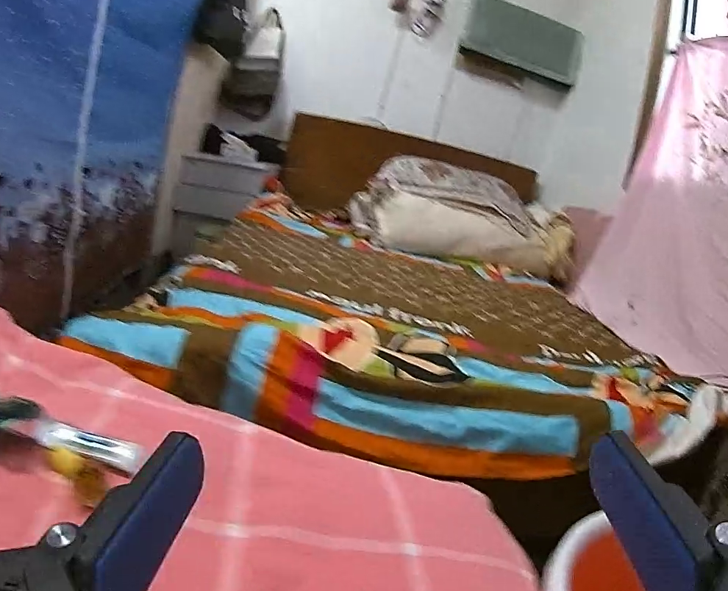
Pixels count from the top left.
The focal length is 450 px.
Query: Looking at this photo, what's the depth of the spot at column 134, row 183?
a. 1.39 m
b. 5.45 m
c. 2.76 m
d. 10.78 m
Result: a. 1.39 m
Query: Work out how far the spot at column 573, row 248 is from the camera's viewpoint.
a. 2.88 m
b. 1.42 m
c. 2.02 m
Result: c. 2.02 m
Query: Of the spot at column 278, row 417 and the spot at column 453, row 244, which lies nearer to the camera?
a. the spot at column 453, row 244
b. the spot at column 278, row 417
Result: b. the spot at column 278, row 417
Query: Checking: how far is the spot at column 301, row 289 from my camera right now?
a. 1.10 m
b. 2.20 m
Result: a. 1.10 m
